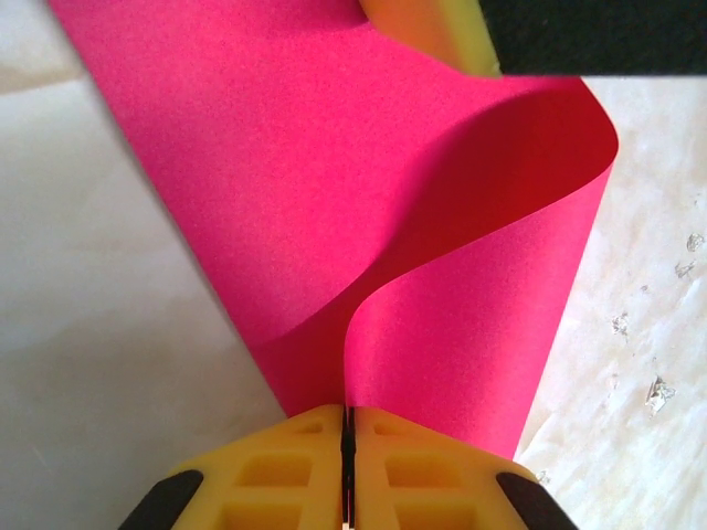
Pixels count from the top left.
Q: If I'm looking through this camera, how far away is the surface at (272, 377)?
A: 86 millimeters
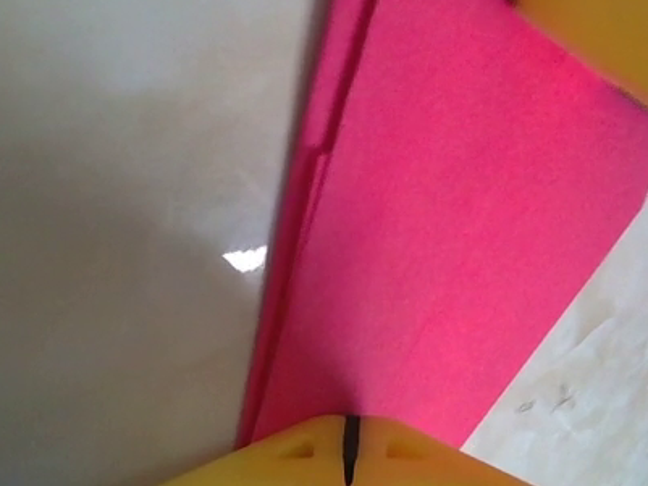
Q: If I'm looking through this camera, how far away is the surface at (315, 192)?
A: 76 millimeters
